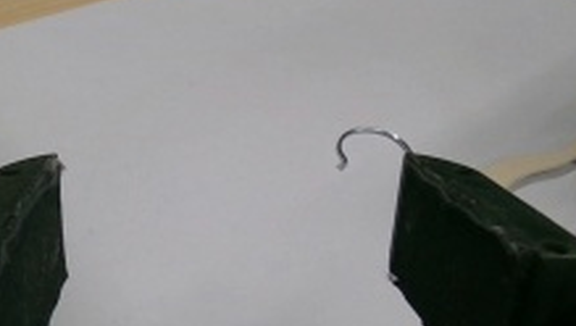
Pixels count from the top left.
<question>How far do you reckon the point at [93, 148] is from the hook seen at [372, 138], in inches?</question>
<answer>approximately 7.3 inches</answer>
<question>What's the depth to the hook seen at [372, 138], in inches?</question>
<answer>approximately 15.8 inches</answer>
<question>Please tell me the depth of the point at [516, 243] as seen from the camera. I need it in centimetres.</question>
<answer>approximately 8.0 centimetres</answer>
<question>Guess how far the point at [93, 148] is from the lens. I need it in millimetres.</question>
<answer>approximately 348 millimetres</answer>
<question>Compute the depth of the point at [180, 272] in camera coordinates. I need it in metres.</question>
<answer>approximately 0.289 metres</answer>
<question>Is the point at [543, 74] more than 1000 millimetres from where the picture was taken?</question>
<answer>nope</answer>
